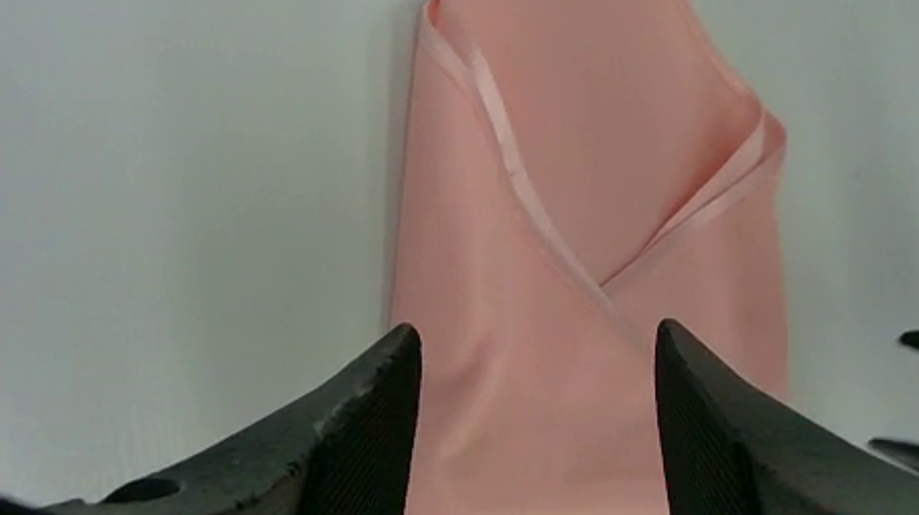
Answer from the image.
**Current distance from fingertips to the pink cloth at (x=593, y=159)?
[A] 52.3 centimetres [B] 26.8 centimetres**
B

